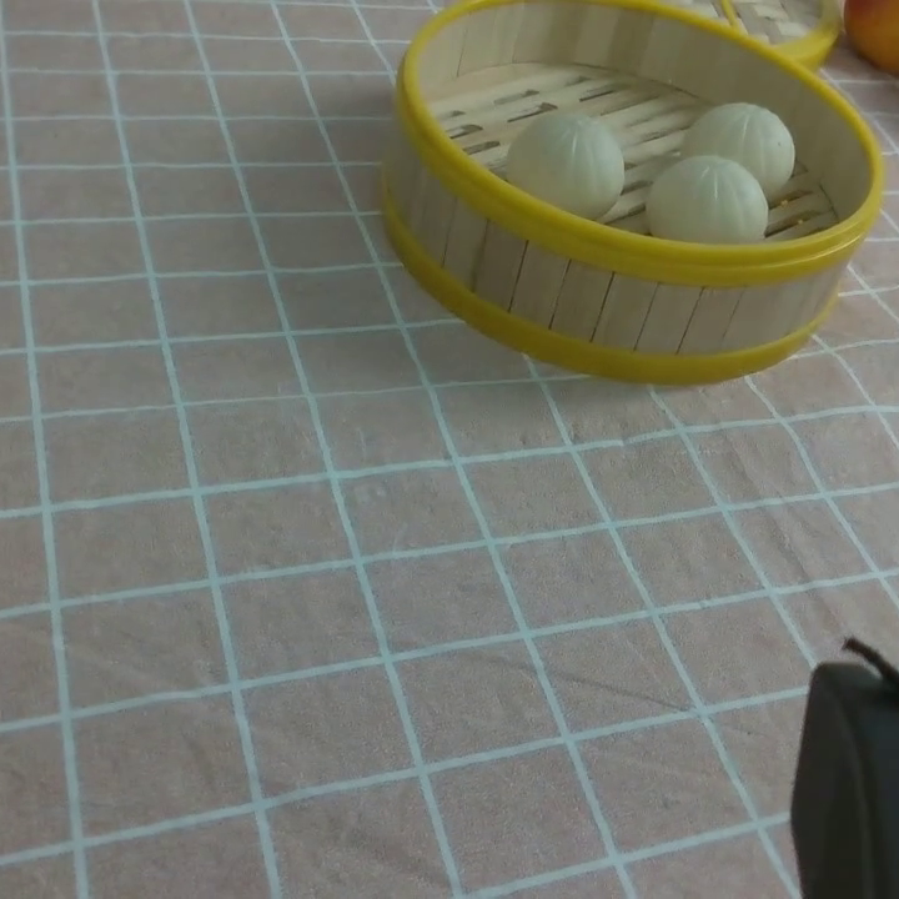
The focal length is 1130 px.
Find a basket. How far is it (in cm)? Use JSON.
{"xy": [634, 307], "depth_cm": 45.1}
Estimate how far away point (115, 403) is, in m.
0.41
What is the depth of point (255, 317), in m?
0.46
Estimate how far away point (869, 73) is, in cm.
74.4
